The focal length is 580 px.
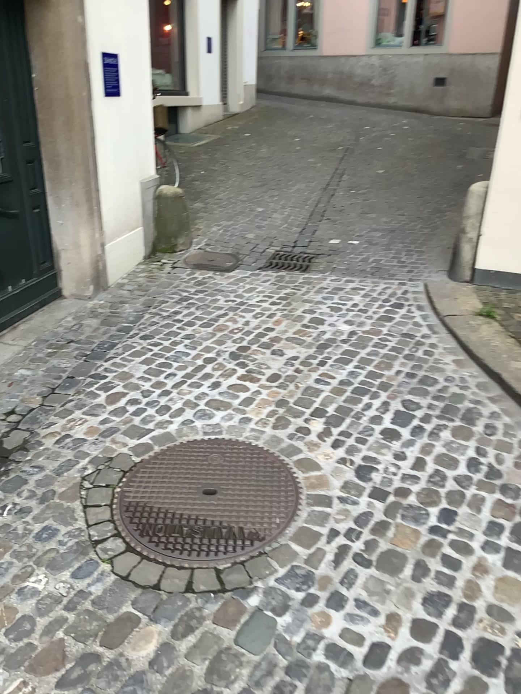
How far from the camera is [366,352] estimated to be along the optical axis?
333 cm

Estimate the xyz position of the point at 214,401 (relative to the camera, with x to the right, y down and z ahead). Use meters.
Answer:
(-0.22, 0.31, 2.87)

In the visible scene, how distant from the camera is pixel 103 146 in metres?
4.07

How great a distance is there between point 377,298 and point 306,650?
9.29ft

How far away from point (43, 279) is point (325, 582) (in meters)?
2.91

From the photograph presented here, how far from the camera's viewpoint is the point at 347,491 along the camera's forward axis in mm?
2262

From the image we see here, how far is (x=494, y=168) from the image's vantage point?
3.91m

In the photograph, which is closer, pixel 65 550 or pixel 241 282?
pixel 65 550

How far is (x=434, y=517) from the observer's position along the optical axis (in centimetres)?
212

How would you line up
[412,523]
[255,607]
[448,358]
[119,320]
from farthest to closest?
1. [119,320]
2. [448,358]
3. [412,523]
4. [255,607]

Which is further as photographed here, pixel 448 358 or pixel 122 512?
pixel 448 358

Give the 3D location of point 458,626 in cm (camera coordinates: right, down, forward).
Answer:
(59, 85, 170)

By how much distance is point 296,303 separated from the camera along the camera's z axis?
4.03m

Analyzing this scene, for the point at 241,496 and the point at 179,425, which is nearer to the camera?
the point at 241,496

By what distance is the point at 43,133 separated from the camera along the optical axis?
12.0ft

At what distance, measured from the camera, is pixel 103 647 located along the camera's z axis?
1.62 meters

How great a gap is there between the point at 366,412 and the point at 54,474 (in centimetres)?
142

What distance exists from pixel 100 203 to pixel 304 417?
7.70 feet

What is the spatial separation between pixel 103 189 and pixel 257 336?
65.5 inches

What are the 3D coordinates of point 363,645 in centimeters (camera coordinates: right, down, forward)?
(30, 87, 164)

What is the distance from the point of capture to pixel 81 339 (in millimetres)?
3535

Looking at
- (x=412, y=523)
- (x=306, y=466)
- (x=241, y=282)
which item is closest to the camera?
(x=412, y=523)

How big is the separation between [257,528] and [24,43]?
3.15 m
